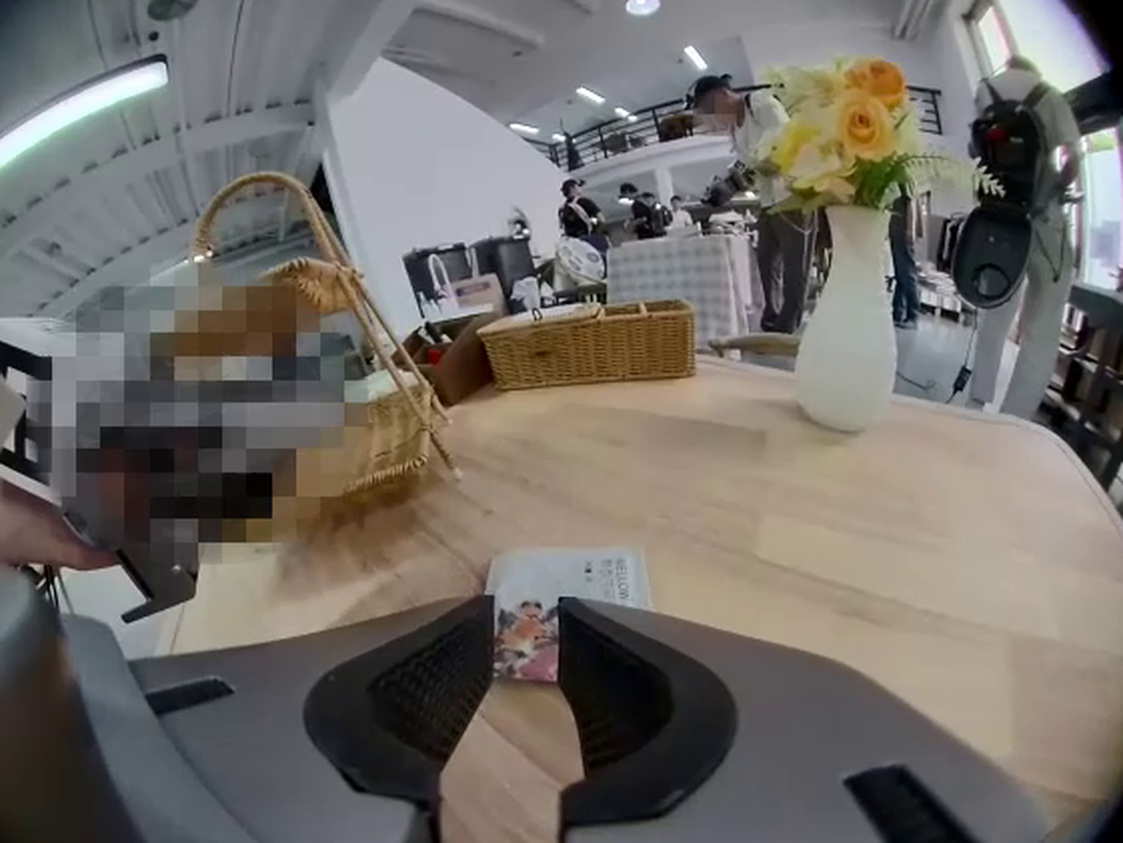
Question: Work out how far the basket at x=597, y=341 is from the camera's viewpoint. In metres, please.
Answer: ~0.398 metres

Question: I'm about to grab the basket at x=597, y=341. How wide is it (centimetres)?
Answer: ~10.8 centimetres

